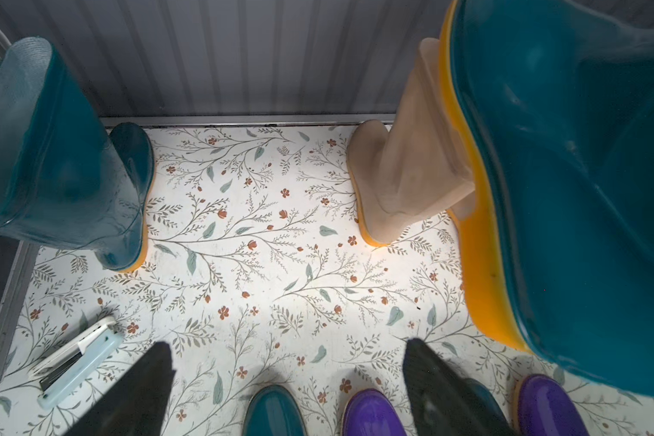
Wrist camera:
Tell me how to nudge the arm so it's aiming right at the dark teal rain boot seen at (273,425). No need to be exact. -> Left by 15 millimetres; down by 297 millimetres
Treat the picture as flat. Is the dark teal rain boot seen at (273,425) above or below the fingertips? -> Below
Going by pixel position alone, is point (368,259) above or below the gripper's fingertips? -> Above
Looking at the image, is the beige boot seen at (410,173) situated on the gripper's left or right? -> Right
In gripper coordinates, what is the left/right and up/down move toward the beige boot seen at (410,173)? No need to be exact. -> Right by 148 millimetres; down by 50 millimetres
